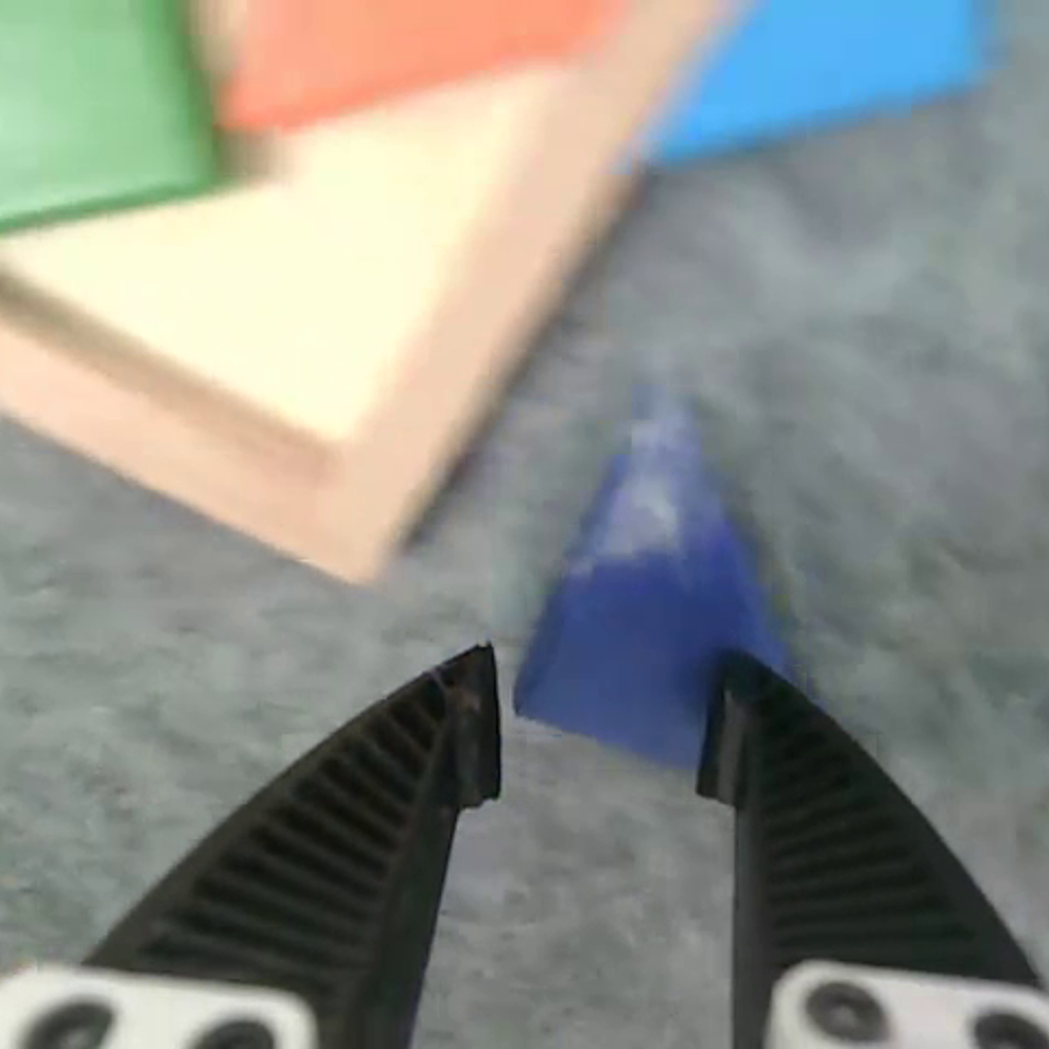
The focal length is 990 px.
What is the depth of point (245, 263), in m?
0.103
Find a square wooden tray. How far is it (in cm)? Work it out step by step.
Position in the image: (283, 350)
Edges: (283, 141), (409, 526)
Size in pixels = sqrt((409 - 283)^2 + (526 - 141)^2) = 405 px
Real size: about 4.1 cm
Depth = focal length * real size / size in pixels = 990 * 4.1 / 405 = 10.0 cm
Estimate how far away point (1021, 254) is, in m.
0.107
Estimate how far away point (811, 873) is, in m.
0.089
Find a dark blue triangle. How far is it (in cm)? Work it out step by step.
Position in the image: (656, 595)
Edges: (575, 546), (778, 637)
Size in pixels = sqrt((778 - 575)^2 + (637 - 546)^2) = 222 px
Real size: about 2.8 cm
Depth = focal length * real size / size in pixels = 990 * 2.8 / 222 = 12.5 cm
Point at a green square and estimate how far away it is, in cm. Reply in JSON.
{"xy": [16, 114], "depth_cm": 9.2}
